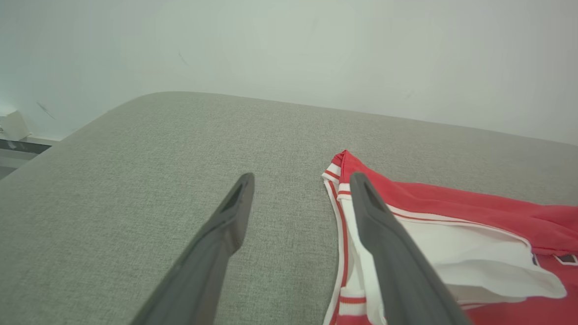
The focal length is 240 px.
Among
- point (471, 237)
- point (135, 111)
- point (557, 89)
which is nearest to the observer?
point (471, 237)

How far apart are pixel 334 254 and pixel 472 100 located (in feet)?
2.141

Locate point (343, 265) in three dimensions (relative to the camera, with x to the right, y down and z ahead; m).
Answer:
(0.043, 0.082, 0.181)

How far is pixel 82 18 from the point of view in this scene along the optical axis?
0.571 meters

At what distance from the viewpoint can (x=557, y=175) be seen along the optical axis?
12.12 inches

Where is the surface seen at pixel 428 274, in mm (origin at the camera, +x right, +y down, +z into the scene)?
(37, 29, 58)

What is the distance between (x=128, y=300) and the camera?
15.9cm

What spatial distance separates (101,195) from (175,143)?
0.325ft

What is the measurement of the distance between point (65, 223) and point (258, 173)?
0.175 metres

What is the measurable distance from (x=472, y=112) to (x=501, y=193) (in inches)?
18.43

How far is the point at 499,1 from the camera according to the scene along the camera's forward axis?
0.482 metres

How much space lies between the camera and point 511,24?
19.74 inches

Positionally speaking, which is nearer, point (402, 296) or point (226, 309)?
point (402, 296)

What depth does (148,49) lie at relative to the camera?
0.600 metres

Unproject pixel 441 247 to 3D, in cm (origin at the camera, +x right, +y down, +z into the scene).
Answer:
(12.5, 6.9, 18.2)

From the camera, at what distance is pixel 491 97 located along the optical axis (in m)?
0.589

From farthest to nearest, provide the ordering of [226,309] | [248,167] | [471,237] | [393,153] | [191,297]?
[393,153]
[248,167]
[471,237]
[226,309]
[191,297]

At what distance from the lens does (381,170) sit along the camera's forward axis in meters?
0.277

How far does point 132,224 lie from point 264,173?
129mm

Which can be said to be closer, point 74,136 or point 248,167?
point 248,167

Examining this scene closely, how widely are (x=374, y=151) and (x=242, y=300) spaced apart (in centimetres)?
23.8

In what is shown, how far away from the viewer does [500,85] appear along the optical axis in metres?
0.572

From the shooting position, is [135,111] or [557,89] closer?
[135,111]
